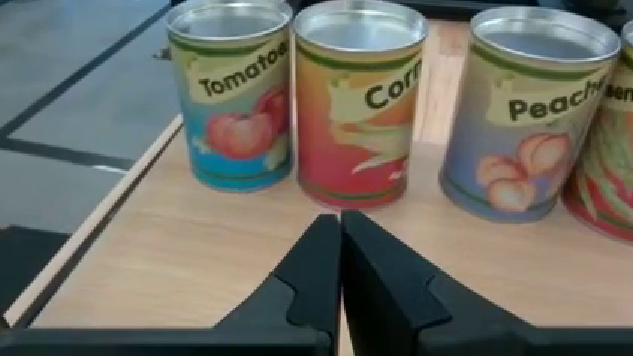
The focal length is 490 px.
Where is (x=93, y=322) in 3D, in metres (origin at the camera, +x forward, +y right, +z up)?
(0.220, -0.102, -0.066)

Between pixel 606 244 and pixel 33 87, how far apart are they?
239.9cm

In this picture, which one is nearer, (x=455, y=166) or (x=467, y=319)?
(x=467, y=319)

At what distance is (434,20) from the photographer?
62.7 cm

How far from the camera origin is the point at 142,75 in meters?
2.231

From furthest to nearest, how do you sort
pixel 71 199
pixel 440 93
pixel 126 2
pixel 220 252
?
pixel 126 2, pixel 71 199, pixel 440 93, pixel 220 252

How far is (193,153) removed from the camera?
28.3 centimetres

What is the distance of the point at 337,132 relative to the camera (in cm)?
24.6

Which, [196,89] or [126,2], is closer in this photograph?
[196,89]

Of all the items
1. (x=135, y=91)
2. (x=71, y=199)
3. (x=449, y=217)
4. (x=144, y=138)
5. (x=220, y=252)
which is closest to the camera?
(x=220, y=252)

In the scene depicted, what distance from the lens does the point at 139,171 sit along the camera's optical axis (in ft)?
1.146

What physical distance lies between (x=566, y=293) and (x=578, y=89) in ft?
0.317

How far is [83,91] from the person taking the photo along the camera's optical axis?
6.875ft

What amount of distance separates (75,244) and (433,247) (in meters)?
0.220

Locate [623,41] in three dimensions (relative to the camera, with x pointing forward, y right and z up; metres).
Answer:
(0.230, 0.144, 0.065)

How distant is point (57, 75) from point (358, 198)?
93.27 inches

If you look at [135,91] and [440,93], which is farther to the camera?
[135,91]

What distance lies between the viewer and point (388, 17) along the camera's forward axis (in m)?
0.254

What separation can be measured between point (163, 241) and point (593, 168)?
0.751 ft

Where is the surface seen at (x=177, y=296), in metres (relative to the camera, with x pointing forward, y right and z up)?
(0.232, -0.067, -0.057)

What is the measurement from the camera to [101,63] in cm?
229.8

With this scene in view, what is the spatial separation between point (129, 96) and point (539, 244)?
208.6cm

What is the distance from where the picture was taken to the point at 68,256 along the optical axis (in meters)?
0.297
